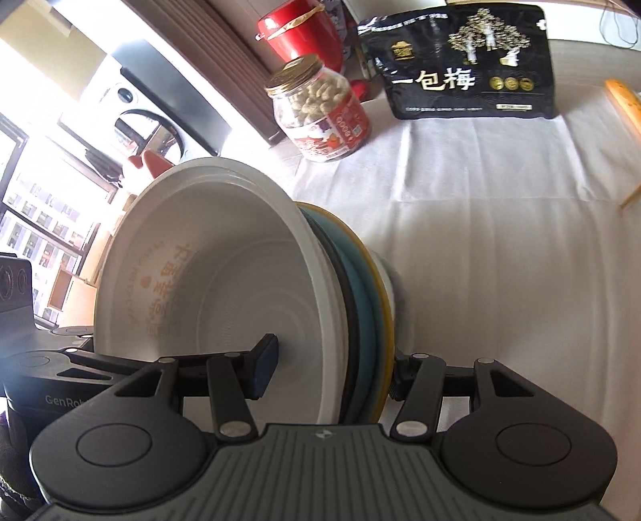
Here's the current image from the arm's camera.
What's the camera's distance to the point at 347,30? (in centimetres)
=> 116.0 centimetres
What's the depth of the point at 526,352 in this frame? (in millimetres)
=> 210 millimetres
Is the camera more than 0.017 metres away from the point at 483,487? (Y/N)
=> Y
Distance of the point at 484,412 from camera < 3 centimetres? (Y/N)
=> N
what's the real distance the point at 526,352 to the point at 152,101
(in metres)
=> 1.753 metres
